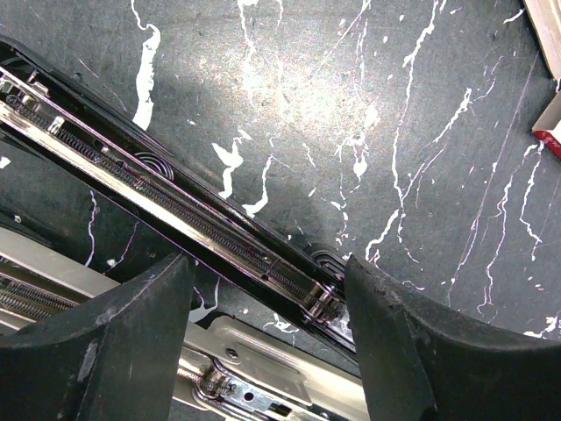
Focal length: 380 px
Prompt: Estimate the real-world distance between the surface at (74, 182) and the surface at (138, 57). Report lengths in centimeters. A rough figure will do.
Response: 5 centimeters

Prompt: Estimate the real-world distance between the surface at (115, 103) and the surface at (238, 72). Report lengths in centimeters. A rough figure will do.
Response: 5 centimeters

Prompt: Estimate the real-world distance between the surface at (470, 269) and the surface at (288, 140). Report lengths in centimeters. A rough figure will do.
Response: 12 centimeters

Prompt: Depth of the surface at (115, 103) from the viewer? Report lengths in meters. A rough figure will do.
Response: 0.14 meters

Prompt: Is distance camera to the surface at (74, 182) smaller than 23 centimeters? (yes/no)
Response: Yes

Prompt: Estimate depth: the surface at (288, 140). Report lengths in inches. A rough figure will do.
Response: 6 inches

